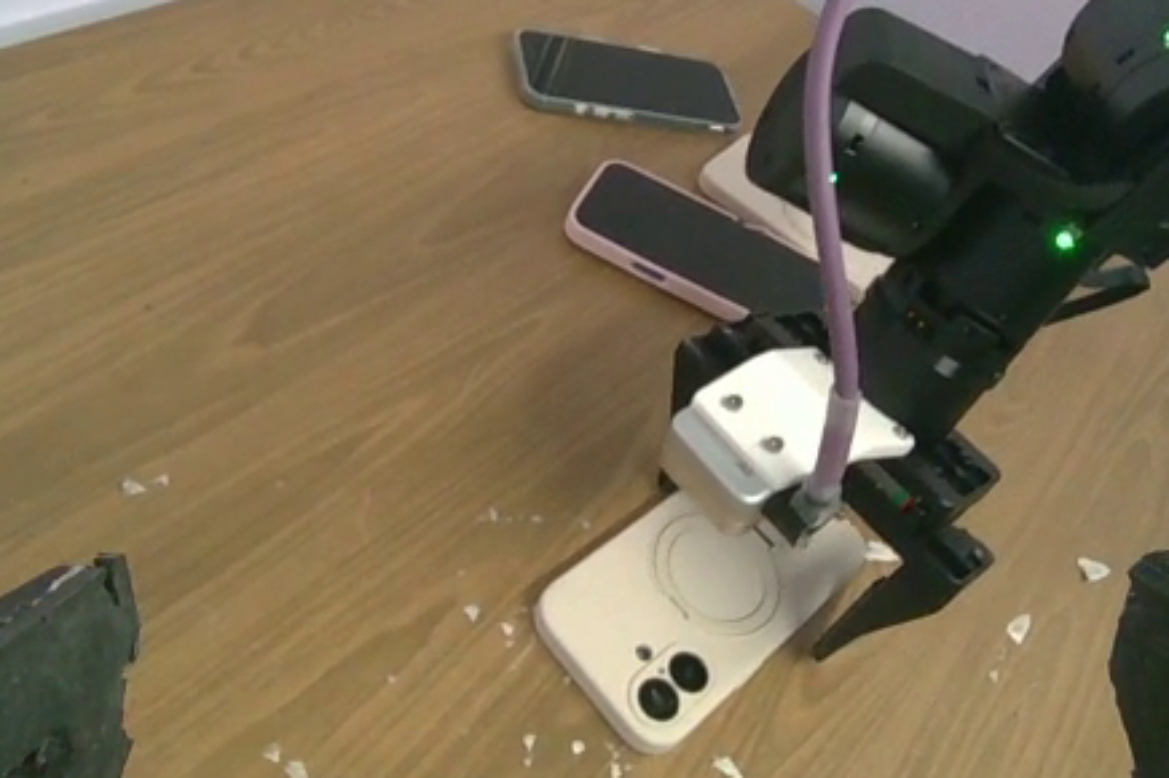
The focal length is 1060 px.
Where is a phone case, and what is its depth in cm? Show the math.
Position in the image: (682, 596)
Opposite edges: (636, 522), (762, 660)
Span in pixels = √((762 − 636)² + (660 − 522)²) = 187 px
Real span ≈ 7.4 cm
Distance from the camera = focal length × real span / span in pixels = 1060 × 7.4 / 187 = 41.9 cm
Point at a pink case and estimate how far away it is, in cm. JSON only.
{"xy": [593, 242], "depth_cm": 56.4}
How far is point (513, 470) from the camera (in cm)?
45.7
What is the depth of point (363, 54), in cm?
63.1
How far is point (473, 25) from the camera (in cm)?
69.1
